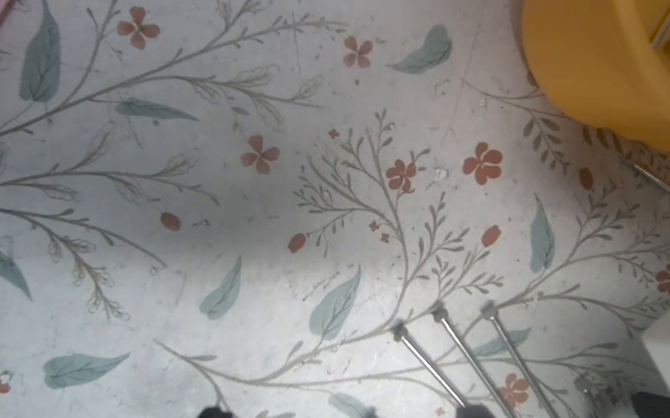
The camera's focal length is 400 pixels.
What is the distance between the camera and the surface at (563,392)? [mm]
about 183 millimetres
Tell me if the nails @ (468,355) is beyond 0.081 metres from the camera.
yes
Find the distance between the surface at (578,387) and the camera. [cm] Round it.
about 18 centimetres
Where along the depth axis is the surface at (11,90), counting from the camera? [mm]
about 147 millimetres
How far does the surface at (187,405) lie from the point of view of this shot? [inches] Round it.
about 6 inches
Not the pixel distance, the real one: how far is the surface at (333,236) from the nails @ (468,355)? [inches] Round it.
about 3 inches
